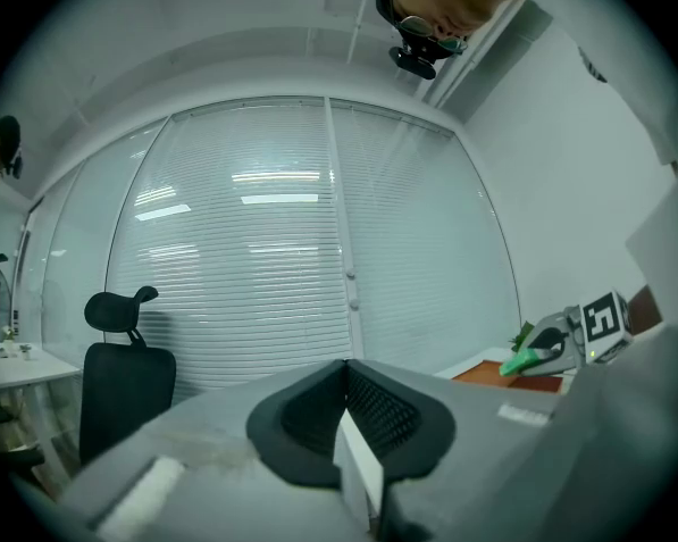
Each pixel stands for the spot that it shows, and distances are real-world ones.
The distance of the point at (359, 157) from the point at (249, 224) is about 58 cm.
Of the point at (249, 224) and the point at (359, 157), the camera is farther from the point at (359, 157).
For the point at (411, 197) versus the point at (388, 398), the deeper object is the point at (411, 197).
Measured in 3D, the distance from the point at (284, 128) to the point at (402, 239) is 77 cm.
The point at (402, 239) and the point at (211, 344) differ in depth, and the closer of them is the point at (211, 344).
The point at (284, 128) appears at a camera distance of 67 cm.
